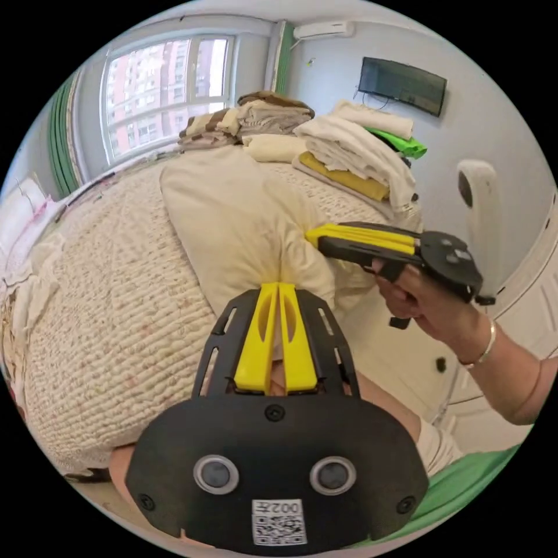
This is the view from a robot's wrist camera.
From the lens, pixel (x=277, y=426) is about 42 millimeters away.
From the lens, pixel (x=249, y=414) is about 45 millimeters away.
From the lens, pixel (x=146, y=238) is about 215 millimeters away.
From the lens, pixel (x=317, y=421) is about 43 millimeters away.
